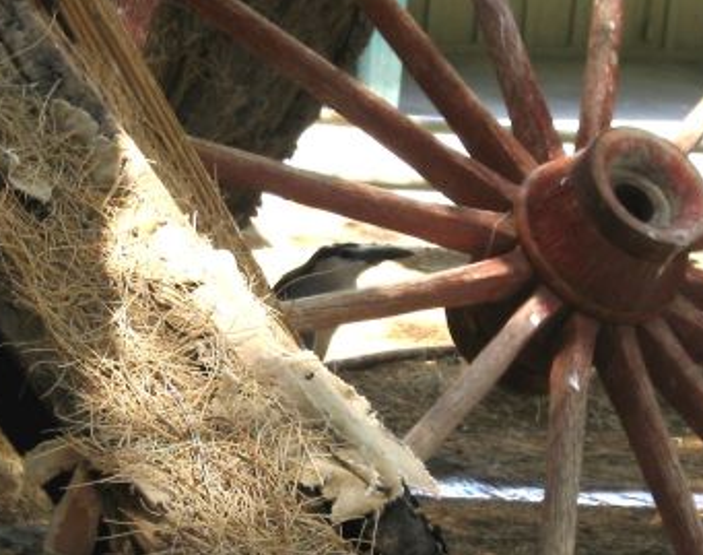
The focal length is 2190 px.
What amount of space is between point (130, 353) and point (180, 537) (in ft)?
1.22

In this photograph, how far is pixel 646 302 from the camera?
448cm

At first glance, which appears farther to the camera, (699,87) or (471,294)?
(699,87)

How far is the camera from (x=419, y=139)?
470cm

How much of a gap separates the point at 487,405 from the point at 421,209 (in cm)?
169

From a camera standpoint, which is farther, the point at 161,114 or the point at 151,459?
the point at 161,114

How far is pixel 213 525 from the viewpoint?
2.94 meters

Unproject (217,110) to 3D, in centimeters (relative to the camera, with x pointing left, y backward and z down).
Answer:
(32, -522, -40)

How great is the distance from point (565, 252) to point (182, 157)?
3.13ft

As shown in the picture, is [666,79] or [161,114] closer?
[161,114]

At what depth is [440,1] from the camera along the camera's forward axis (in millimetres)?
11001

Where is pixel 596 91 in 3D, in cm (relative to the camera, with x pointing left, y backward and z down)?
(-55, -487, -41)

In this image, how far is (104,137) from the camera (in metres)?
3.51

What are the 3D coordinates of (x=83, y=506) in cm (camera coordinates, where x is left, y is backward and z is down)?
(37, -299, 31)

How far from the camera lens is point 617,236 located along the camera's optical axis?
14.0 feet

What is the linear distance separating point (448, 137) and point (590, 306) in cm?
473

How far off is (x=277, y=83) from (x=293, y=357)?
2118mm

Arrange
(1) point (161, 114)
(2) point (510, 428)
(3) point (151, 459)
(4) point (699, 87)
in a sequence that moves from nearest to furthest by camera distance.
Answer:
(3) point (151, 459) < (1) point (161, 114) < (2) point (510, 428) < (4) point (699, 87)

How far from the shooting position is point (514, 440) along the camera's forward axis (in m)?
5.86

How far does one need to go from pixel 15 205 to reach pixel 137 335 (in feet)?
0.99

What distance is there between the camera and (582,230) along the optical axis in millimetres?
4354

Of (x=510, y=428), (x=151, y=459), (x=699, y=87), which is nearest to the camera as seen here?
(x=151, y=459)

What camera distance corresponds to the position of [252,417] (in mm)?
3117
